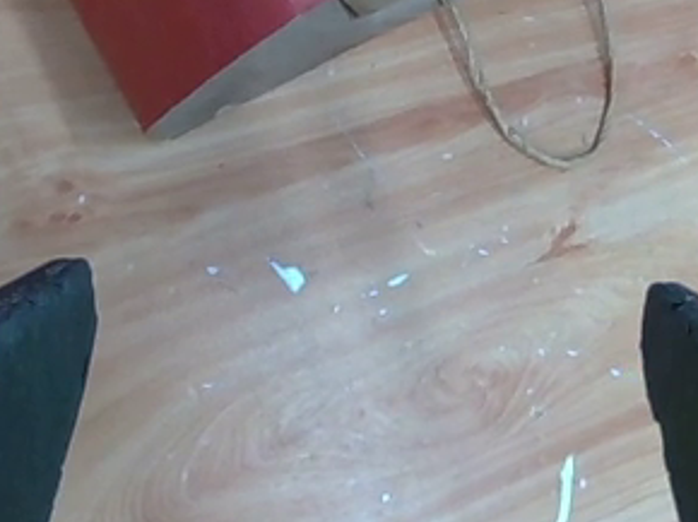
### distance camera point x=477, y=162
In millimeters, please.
The depth is 377 millimeters.

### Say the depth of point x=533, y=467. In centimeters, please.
Point x=533, y=467 sits about 36.8 centimeters away.

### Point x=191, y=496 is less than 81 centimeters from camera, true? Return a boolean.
true

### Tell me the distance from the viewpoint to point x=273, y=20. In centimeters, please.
23.6 centimeters or so.

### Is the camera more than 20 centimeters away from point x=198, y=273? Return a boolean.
true

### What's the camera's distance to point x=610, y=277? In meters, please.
Roughly 0.390 meters.

